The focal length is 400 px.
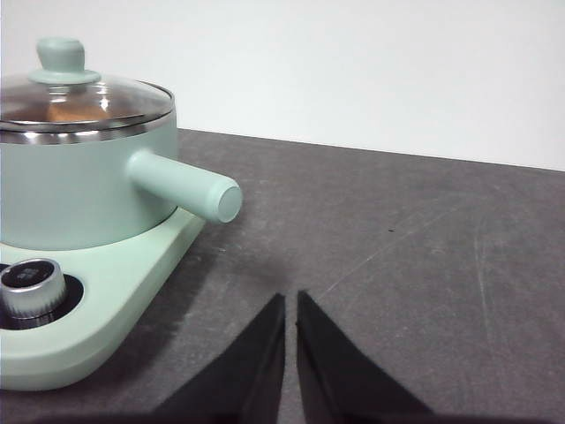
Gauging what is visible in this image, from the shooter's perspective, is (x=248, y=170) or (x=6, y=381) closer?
(x=6, y=381)

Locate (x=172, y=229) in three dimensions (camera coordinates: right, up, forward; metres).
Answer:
(-0.095, -0.015, 0.324)

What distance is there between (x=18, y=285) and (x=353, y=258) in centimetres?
28.4

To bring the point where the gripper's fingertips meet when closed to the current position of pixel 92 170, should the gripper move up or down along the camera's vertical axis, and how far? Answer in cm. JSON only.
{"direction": "up", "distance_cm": 5.6}

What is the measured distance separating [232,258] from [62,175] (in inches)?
6.81

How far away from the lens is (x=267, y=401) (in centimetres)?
8.8

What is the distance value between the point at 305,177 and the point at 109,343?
0.395 m

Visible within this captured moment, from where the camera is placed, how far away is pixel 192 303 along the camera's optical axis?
1.083 ft

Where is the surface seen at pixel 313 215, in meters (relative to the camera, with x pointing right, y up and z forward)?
(0.029, -0.006, 0.481)

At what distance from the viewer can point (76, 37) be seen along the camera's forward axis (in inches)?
27.73

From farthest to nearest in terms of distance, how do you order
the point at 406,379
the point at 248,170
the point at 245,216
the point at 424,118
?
the point at 424,118, the point at 248,170, the point at 245,216, the point at 406,379

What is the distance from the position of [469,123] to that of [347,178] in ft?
0.833

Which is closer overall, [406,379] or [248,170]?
[406,379]

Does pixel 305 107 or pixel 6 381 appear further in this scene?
pixel 305 107

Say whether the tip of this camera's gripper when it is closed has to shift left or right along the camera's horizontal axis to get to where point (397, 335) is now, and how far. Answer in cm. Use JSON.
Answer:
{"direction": "right", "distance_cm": 8.4}

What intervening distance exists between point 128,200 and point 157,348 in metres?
0.109

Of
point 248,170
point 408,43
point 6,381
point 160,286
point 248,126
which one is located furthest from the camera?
point 248,126

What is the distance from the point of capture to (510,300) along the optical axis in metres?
0.362

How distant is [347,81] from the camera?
67.8 centimetres

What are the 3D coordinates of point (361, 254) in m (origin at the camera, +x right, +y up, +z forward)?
(0.075, -0.046, 0.414)

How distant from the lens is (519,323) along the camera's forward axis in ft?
1.103

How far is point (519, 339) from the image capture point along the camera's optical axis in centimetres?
32.0

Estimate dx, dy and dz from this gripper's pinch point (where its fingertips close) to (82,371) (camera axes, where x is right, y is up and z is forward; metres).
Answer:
(-0.119, -0.062, 0.105)

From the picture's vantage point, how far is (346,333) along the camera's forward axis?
312mm

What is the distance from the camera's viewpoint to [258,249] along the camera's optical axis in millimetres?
408

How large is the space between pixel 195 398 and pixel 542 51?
73.3cm

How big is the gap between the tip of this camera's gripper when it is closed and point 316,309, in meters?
0.017
